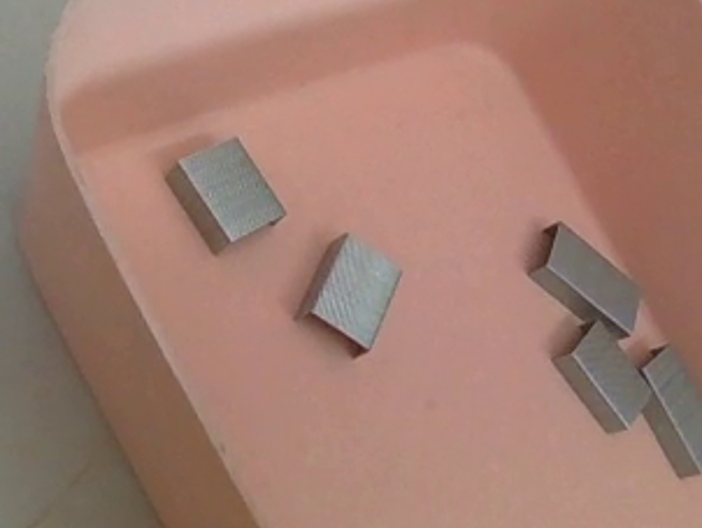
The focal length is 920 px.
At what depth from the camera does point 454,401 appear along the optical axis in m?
0.164

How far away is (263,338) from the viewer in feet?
0.489

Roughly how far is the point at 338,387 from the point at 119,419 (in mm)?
40

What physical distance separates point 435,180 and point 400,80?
0.022 metres

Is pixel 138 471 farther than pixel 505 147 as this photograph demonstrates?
No

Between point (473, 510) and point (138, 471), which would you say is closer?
point (138, 471)

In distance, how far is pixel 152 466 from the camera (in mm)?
120

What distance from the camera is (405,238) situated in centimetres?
17.1

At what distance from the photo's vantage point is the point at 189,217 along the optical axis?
0.149 m

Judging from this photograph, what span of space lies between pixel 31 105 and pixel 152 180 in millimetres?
21

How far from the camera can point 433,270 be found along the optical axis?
17.2 cm

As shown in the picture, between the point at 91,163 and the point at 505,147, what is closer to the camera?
the point at 91,163

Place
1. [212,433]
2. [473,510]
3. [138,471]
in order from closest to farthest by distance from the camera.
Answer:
1. [212,433]
2. [138,471]
3. [473,510]

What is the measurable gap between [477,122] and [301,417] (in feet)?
0.257

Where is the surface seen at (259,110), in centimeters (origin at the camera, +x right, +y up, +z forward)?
(-1.6, 2.7, 16.3)

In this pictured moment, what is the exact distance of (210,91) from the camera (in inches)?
6.11

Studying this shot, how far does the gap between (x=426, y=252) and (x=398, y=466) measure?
4.2 centimetres

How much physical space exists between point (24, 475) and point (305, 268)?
56 millimetres

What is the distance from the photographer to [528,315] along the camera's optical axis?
0.182 meters

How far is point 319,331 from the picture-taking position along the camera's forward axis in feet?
0.507

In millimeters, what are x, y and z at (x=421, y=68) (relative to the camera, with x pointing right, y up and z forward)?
(15, 40, 188)

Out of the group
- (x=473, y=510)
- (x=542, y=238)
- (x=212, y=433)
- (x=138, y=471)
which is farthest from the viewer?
(x=542, y=238)

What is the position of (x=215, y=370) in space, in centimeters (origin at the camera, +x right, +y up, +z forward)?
(-2.1, -1.7, 14.3)
